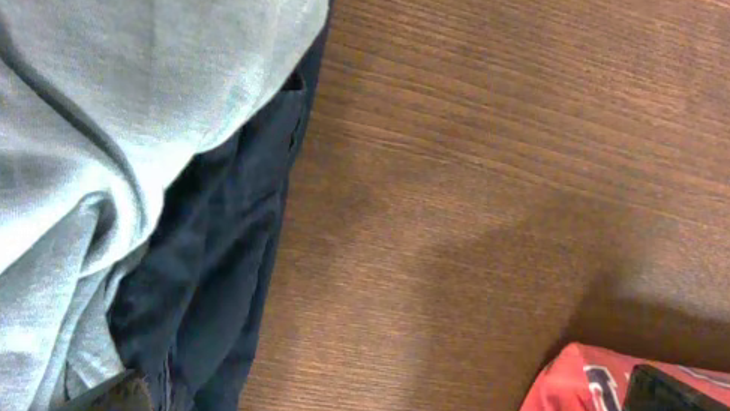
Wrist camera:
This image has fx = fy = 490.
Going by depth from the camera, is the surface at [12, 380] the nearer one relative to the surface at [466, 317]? yes
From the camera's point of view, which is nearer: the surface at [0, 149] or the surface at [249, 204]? the surface at [0, 149]
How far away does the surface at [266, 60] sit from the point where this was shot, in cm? 14.4 centimeters
